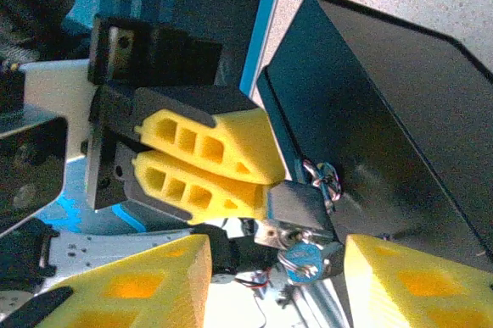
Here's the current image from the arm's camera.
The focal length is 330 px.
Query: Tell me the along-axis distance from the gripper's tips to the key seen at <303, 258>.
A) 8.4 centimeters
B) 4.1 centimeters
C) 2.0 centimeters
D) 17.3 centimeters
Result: C
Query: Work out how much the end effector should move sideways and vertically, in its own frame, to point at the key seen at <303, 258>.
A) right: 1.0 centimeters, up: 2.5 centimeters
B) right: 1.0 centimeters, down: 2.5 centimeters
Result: B
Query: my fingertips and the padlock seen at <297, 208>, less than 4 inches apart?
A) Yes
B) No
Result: A
